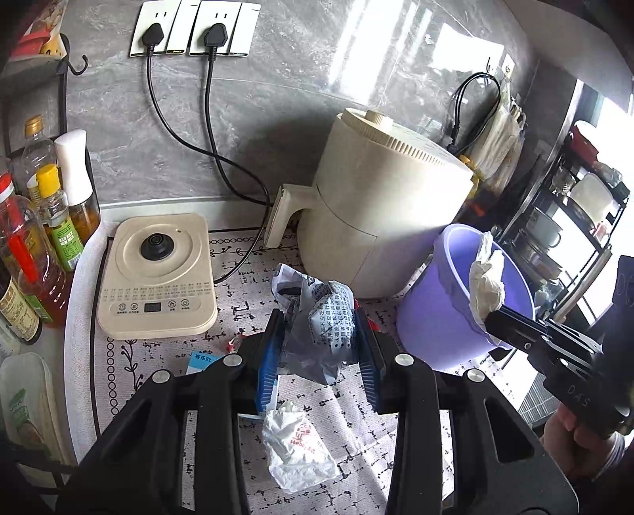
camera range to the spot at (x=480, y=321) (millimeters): 140
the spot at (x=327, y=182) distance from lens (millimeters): 321
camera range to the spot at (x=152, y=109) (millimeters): 251
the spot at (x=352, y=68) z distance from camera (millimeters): 324
